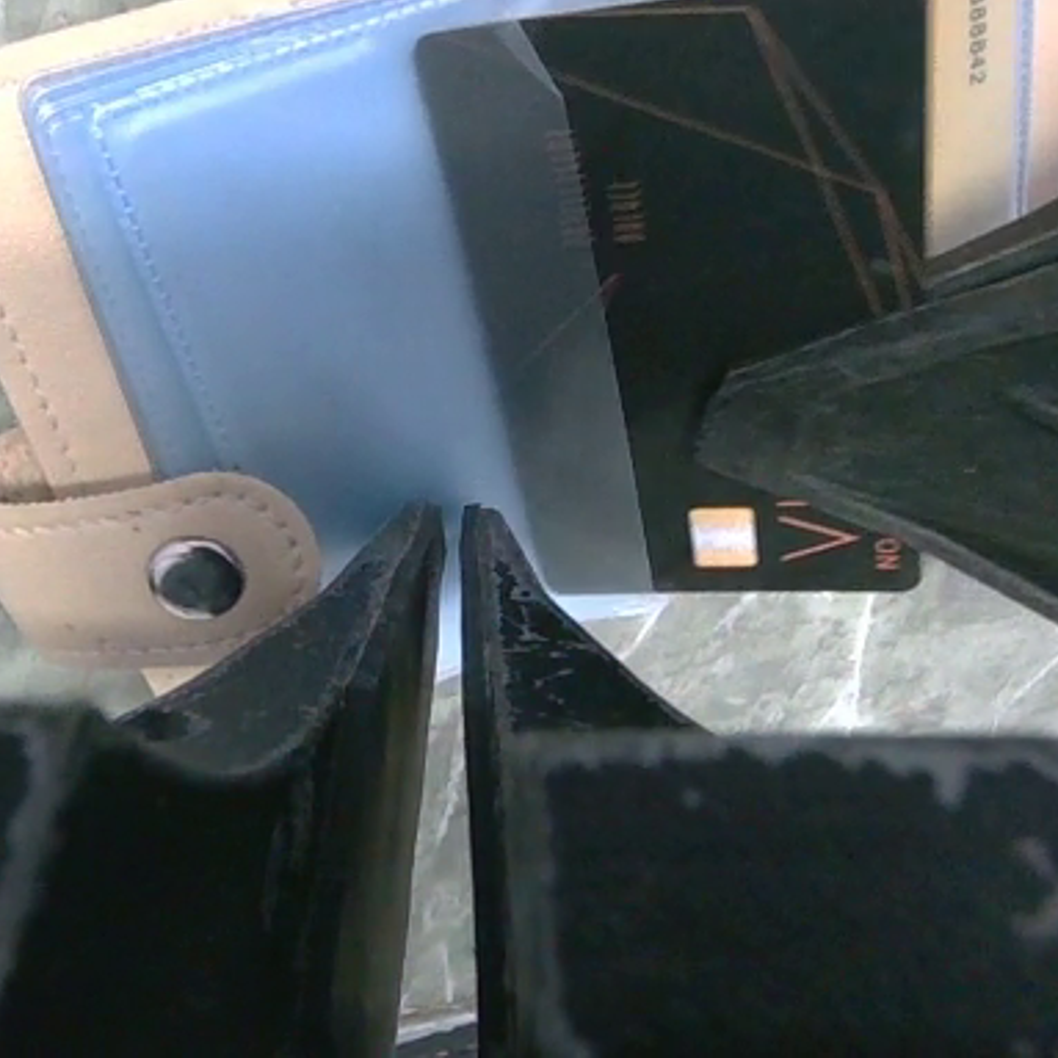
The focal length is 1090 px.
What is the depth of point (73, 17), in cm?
11.5
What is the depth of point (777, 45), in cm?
11.9
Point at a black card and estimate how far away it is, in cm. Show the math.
Position in the image: (741, 172)
Opposite edges: (486, 328), (919, 277)
Size in pixels = sqrt((919 - 486)^2 + (328 - 277)^2) = 436 px
True size ≈ 5.2 cm
Depth = focal length * true size / size in pixels = 1090 * 5.2 / 436 = 13.0 cm
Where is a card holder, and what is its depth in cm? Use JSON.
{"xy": [133, 186], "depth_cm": 11.7}
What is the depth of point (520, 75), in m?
0.12
